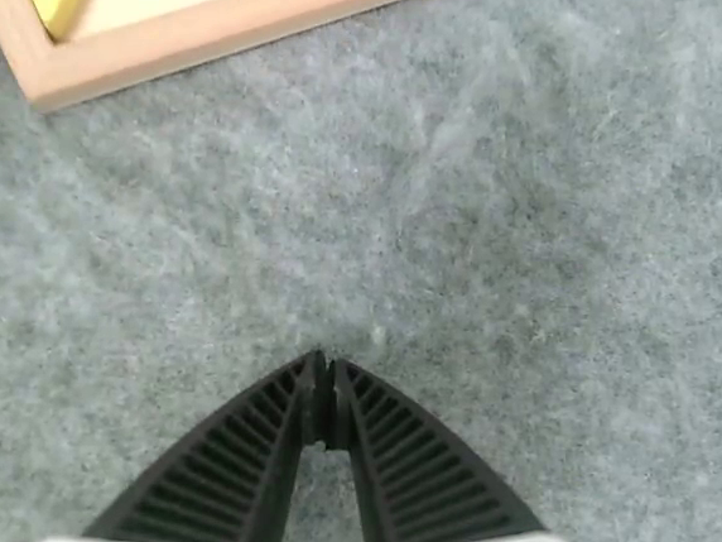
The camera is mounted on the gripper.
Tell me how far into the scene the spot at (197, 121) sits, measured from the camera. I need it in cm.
13.9 cm.
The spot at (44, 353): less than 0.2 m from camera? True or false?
True.
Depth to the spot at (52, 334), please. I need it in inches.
4.9 in.
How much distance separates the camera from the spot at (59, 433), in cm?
12.3 cm.
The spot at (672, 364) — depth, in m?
0.165 m.
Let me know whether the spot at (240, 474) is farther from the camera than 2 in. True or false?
True.
